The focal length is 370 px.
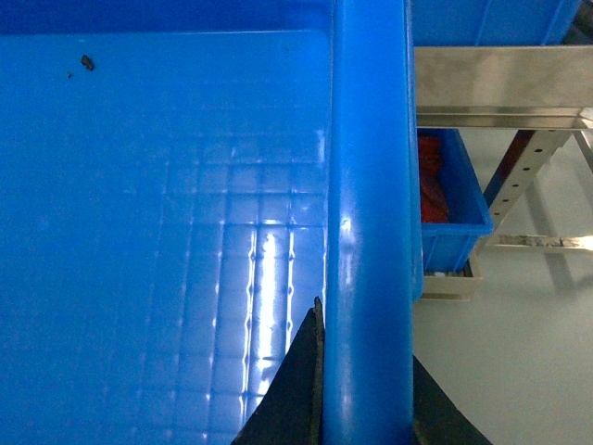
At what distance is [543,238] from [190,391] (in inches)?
46.20

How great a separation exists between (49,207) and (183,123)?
10.8 cm

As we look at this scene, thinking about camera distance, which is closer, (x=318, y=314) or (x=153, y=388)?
(x=318, y=314)

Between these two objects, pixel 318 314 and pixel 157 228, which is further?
pixel 157 228

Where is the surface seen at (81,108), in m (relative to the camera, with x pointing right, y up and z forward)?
(-0.162, 0.090, 0.272)

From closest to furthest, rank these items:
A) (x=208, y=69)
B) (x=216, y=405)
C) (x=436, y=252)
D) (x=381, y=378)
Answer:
(x=381, y=378)
(x=216, y=405)
(x=208, y=69)
(x=436, y=252)

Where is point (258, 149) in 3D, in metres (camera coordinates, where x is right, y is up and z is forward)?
(-0.029, 0.055, 0.254)

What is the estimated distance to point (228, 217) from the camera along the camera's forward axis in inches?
9.63

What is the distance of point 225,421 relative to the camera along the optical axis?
0.684 ft

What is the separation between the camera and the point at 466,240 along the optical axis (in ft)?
2.638

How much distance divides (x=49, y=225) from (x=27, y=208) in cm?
2.3

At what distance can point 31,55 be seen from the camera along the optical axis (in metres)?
0.282

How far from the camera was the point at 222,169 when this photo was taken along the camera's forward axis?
0.253m

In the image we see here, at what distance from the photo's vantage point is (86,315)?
0.234 meters

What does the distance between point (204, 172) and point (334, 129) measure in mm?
189

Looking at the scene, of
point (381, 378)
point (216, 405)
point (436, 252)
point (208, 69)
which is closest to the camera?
point (381, 378)

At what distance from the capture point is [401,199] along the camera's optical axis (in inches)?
2.93

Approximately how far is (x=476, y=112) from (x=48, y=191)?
1.520 ft

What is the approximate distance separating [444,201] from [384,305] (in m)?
0.954

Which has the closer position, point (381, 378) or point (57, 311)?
point (381, 378)

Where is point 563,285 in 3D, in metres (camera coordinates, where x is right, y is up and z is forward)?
(0.813, -0.171, 1.148)

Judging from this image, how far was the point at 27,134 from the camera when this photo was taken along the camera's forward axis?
270mm

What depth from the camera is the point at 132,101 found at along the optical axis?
27.1 centimetres
